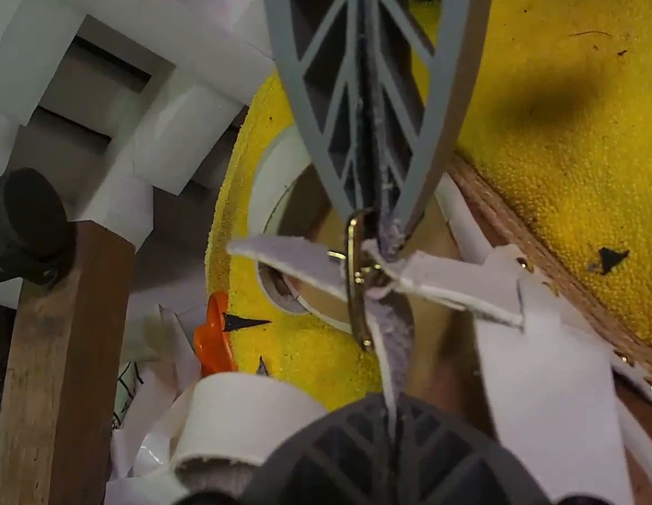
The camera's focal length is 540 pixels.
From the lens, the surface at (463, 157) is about 20.6cm away.
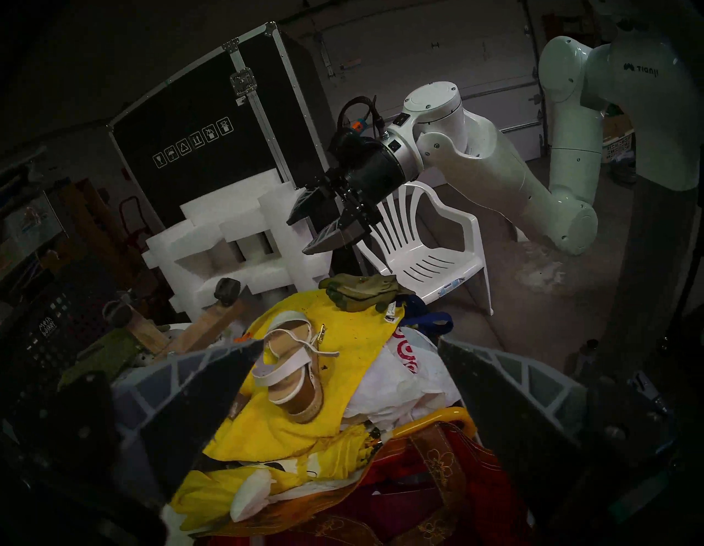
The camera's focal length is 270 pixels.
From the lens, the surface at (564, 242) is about 43.2cm away.
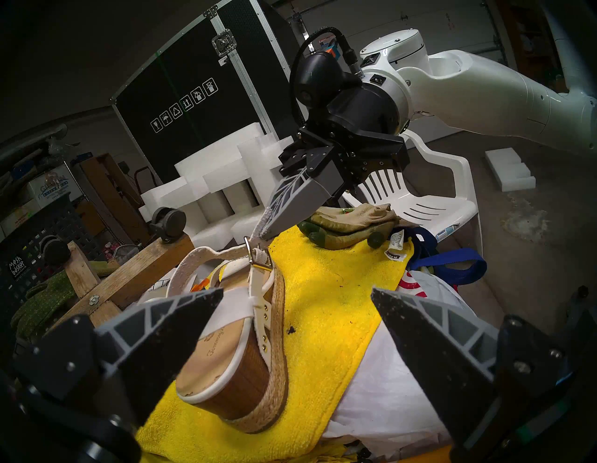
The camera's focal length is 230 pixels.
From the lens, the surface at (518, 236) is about 112.2cm away.
